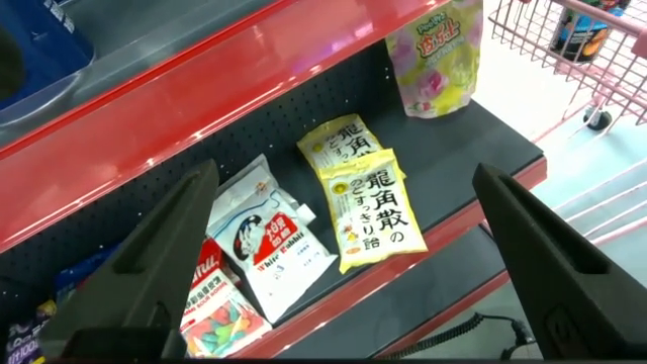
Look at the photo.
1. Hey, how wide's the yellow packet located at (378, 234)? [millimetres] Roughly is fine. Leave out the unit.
125
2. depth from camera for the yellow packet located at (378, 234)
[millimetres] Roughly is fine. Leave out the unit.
503
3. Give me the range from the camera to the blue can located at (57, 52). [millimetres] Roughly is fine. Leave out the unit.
153
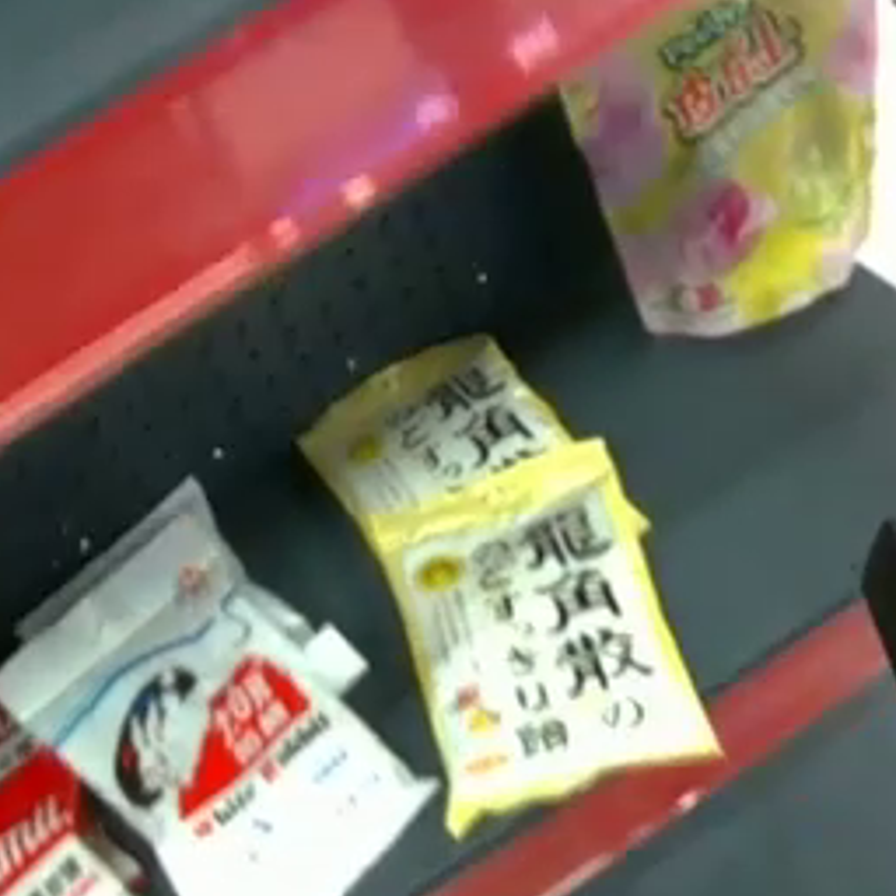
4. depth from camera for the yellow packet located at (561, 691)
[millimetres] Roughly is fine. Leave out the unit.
558
